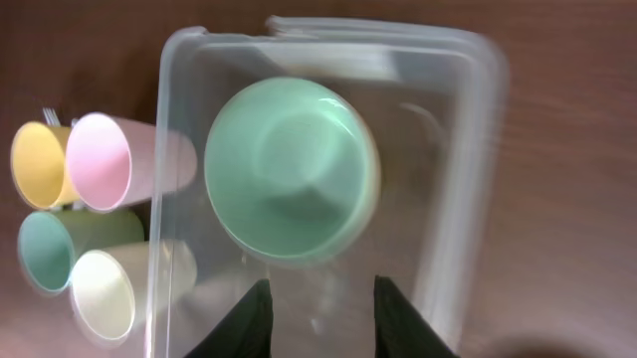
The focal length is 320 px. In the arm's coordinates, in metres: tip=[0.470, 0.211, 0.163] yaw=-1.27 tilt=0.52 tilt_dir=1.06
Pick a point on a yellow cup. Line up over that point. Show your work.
Yellow cup: at (38, 148)
Going straight down, the gripper lands at: (396, 211)
Error right in the picture: about -0.327 m
Error up in the picture: about 0.048 m
Picture right, in the arm's axes = (cos(yaw), sin(yaw)) = (cos(-1.27), sin(-1.27)) = (0.296, -0.955)
Picture up, in the arm's axes = (-sin(yaw), cos(yaw)) = (0.955, 0.296)
Move = error right * picture right + error up * picture up = -0.327 * (0.296, -0.955) + 0.048 * (0.955, 0.296) = (-0.051, 0.326) m
Target = tip + move = (0.470, 0.211) + (-0.051, 0.326) = (0.419, 0.537) m
Distance to move = sqrt((-0.051)^2 + 0.326^2) = 0.330 m
Lined up before moving (within 0.02 m)? 0.330 >= 0.02, so no
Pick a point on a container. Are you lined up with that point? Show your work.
Container: at (428, 215)
Going straight down, the gripper lands at: (396, 211)
Error right in the picture: about 0.024 m
Error up in the picture: about -0.001 m
Picture right, in the arm's axes = (cos(yaw), sin(yaw)) = (cos(-1.27), sin(-1.27)) = (0.296, -0.955)
Picture up, in the arm's axes = (-sin(yaw), cos(yaw)) = (0.955, 0.296)
Move = error right * picture right + error up * picture up = 0.024 * (0.296, -0.955) + (-0.001) * (0.955, 0.296) = (0.006, -0.023) m
Target = tip + move = (0.470, 0.211) + (0.006, -0.023) = (0.476, 0.188) m
Distance to move = sqrt(0.006^2 + (-0.023)^2) = 0.024 m
Lined up (within 0.02 m)? 0.024 >= 0.02, so no
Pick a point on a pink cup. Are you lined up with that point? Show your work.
Pink cup: at (111, 140)
Going straight down, the gripper lands at: (396, 211)
Error right in the picture: about -0.239 m
Error up in the picture: about 0.055 m
Picture right, in the arm's axes = (cos(yaw), sin(yaw)) = (cos(-1.27), sin(-1.27)) = (0.296, -0.955)
Picture up, in the arm's axes = (-sin(yaw), cos(yaw)) = (0.955, 0.296)
Move = error right * picture right + error up * picture up = -0.239 * (0.296, -0.955) + 0.055 * (0.955, 0.296) = (-0.018, 0.245) m
Target = tip + move = (0.470, 0.211) + (-0.018, 0.245) = (0.452, 0.456) m
Distance to move = sqrt((-0.018)^2 + 0.245^2) = 0.246 m
Lined up (within 0.02 m)? 0.246 >= 0.02, so no
